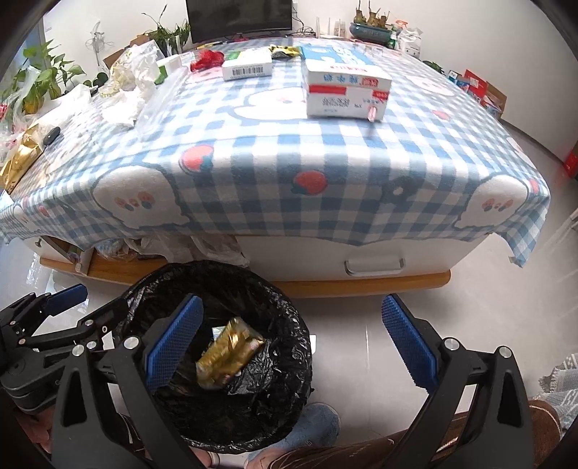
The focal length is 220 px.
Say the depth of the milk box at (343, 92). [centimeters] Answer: 13.6 centimeters or so.
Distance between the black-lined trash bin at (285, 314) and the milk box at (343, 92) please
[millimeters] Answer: Roughly 252 millimeters in a straight line.
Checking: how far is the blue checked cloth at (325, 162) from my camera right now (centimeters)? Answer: The camera is 13.3 centimeters from the blue checked cloth at (325, 162).
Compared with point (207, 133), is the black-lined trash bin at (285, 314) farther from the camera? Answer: yes
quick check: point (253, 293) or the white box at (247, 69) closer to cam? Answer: The white box at (247, 69), by the look of it.
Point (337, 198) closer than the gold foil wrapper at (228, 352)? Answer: yes
